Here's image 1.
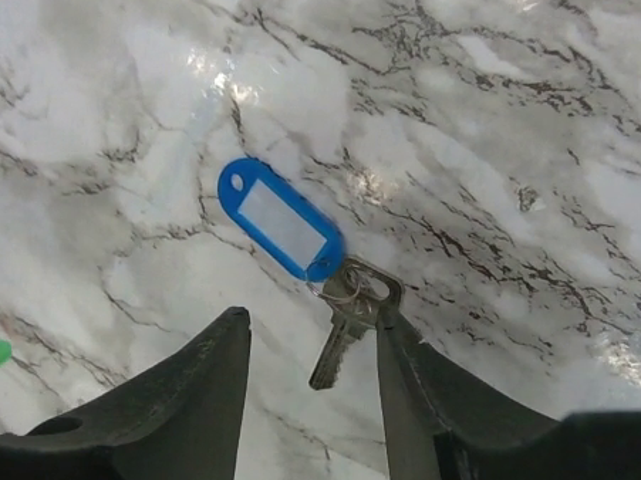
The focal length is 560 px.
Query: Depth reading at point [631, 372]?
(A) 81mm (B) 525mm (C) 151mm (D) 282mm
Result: (C) 151mm
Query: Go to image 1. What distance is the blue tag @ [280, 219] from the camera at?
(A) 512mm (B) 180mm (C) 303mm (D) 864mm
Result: (B) 180mm
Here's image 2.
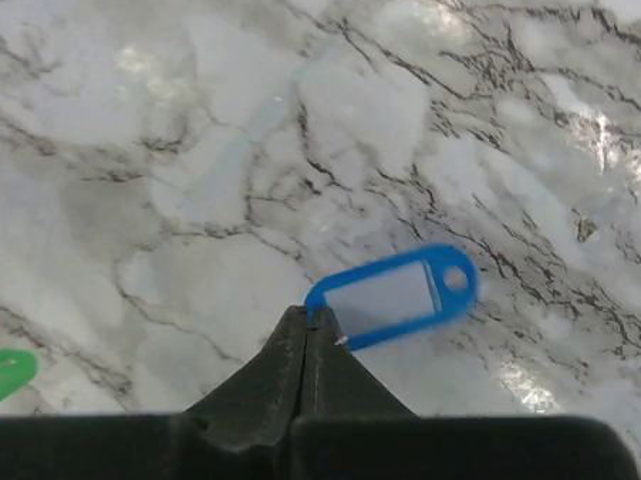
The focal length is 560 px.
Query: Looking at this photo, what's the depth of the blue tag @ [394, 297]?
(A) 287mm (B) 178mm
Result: (B) 178mm
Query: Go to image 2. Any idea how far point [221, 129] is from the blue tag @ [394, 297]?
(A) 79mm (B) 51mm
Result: (A) 79mm
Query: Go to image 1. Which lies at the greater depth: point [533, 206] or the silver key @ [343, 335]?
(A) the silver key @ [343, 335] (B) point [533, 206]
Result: (A) the silver key @ [343, 335]
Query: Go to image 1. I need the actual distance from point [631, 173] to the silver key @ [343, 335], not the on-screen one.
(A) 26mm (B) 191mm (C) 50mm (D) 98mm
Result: (D) 98mm
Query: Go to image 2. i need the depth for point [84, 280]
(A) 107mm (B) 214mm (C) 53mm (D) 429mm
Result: (B) 214mm
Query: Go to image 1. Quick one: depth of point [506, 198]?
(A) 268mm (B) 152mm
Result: (B) 152mm
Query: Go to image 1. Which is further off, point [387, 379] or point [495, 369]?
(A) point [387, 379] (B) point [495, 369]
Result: (B) point [495, 369]
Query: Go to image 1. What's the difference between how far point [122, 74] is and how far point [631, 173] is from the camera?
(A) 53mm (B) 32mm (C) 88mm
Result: (A) 53mm
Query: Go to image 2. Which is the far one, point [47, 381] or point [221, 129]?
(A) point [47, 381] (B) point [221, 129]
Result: (A) point [47, 381]
